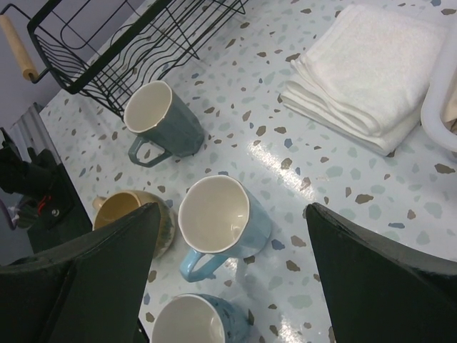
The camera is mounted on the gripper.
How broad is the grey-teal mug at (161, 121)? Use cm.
~9.2 cm
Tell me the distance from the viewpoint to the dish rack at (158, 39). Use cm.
~62.6 cm
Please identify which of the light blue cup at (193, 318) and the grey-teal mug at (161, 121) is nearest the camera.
the light blue cup
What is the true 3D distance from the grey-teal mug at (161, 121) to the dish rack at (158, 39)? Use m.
~0.356 m
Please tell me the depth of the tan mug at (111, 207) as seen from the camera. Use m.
~0.396 m
